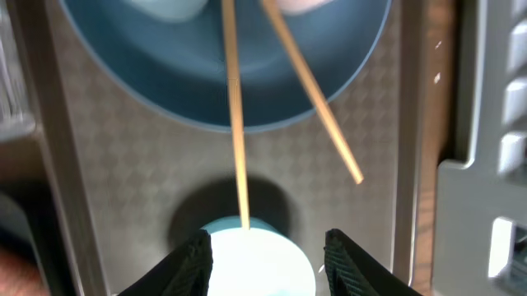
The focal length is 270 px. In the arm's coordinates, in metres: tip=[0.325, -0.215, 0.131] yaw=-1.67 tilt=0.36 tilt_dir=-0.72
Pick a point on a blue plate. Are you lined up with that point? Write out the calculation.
Blue plate: pixel (163, 57)
Going straight down, the gripper lands at: (229, 163)
Gap right in the image ≈ -0.048 m
Gap up in the image ≈ 0.083 m
Image right, in the arm's axes = (cos(yaw), sin(yaw)) = (cos(-1.67), sin(-1.67)) = (-0.099, -0.995)
Image up, in the arm's axes = (-sin(yaw), cos(yaw)) = (0.995, -0.099)
Move = gap right × image right + gap up × image up = -0.048 × (-0.099, -0.995) + 0.083 × (0.995, -0.099) = (0.087, 0.040) m
Target = tip + move = (0.325, -0.215) + (0.087, 0.040) = (0.412, -0.175) m
Length of the move = √(0.087² + 0.040²) = 0.096 m
Lined up (within 0.02 m)? 0.096 ≥ 0.02, so no
